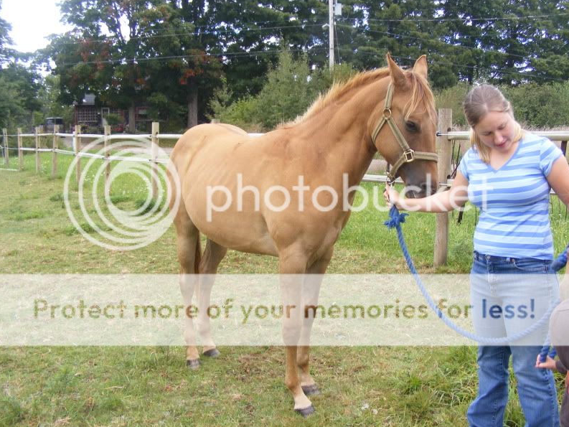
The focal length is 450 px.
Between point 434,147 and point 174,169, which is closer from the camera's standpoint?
point 434,147

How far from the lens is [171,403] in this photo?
291 centimetres

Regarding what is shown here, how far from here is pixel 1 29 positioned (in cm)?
3744

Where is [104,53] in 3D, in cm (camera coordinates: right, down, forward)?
(-1286, -1143, 3204)

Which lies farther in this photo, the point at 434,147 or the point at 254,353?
the point at 254,353

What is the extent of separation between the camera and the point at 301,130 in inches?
116

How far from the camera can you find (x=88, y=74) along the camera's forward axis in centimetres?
3261

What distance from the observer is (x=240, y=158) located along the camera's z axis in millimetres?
3331

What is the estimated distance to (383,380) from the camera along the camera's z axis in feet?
9.91

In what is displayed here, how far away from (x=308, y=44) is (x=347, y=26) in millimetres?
3451

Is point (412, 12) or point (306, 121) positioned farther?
point (412, 12)

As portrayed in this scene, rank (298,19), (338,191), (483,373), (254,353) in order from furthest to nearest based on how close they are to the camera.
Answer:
(298,19)
(254,353)
(338,191)
(483,373)

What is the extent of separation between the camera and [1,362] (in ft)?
11.1

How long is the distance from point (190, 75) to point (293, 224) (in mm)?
31776

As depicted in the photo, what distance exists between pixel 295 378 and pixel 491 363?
1.23 meters

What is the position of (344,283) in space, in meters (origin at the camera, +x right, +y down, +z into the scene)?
(0.66, 0.76, 4.90)

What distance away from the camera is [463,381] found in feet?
9.21

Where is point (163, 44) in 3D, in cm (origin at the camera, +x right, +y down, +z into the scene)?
(-851, -1189, 3150)

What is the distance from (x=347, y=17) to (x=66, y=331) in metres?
35.5

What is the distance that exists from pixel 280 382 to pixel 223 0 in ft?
123

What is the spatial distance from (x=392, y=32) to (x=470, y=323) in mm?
36026

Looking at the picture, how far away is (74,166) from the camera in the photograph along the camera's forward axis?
13447mm

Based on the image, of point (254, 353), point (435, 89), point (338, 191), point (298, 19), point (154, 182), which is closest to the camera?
point (338, 191)
